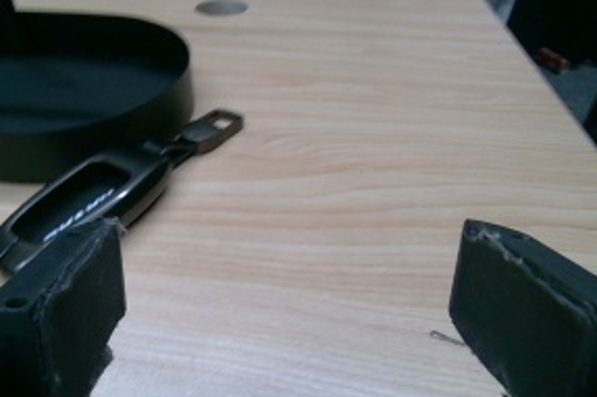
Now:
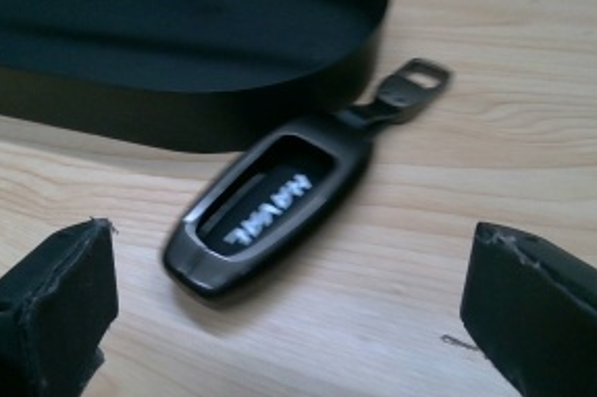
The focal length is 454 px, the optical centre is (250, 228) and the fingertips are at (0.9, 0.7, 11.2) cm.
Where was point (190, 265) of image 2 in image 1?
[5, 254]
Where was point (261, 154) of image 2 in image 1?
[72, 175]
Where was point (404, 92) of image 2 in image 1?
[202, 130]
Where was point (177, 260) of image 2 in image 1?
out of view
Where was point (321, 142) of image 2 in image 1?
[122, 164]
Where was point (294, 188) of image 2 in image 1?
[102, 197]
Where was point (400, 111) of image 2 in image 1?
[197, 143]
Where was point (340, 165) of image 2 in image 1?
[134, 177]
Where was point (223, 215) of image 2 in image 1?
[42, 219]
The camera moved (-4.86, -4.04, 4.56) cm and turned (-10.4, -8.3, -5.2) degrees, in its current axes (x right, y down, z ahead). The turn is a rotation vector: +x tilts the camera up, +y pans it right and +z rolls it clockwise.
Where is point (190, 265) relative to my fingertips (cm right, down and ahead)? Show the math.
Match in image 1: (5, 254)
Lens distortion: small
With the camera's turn undone = (5, 254) rotated by (10.4, 8.3, 5.2) degrees = (85, 154)
Disparity in y = 154 − 265 = -111 px
Pixels from centre = 154 − 228 = -74 px
Depth = (focal length × move down − pixels from centre × move ahead) / disparity = (454 × (-4.04) − (-74) × 4.56) / (-111) = (-1834.16 − (-337.44)) / (-111) = -1496.72 / (-111) = 13.5 cm
Right of the camera = (x − centre x) × depth / focal length = (190 − 250) × 13.5 / 454 = -1.8 cm
Down from the camera = (y − centre y) × depth / focal length = (265 − 228) × 13.5 / 454 = 1.1 cm
Offset = (right, down, depth) − fingertips = (-1.8, 1.1, 13.5) − (0.9, 0.7, 11.2) = (-2.7, 0.4, 2.3) cm
Would closing now pinch that exact spot? no
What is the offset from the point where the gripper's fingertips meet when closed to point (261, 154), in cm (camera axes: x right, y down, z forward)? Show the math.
Match in image 1: (72, 175)
Lens distortion: small
With the camera's turn undone = (72, 175) rotated by (10.4, 8.3, 5.2) degrees = (148, 80)
Disparity in x = 148 − 261 = -113 px
Pixels from centre = 148 − 250 = -102 px
Depth = (focal length × move right − pixels from centre × move ahead) / disparity = (454 × (-4.86) − (-102) × 4.56) / (-113) = (-2206.44 − (-465.12)) / (-113) = -1741.32 / (-113) = 15.4 cm
Right of the camera = (x − centre x) × depth / focal length = (261 − 250) × 15.4 / 454 = 0.4 cm
Down from the camera = (y − centre y) × depth / focal length = (154 − 228) × 15.4 / 454 = -2.5 cm
Offset = (right, down, depth) − fingertips = (0.4, -2.5, 15.4) − (0.9, 0.7, 11.2) = (-0.5, -3.2, 4.2) cm
Would closing now pinch that exact spot? no
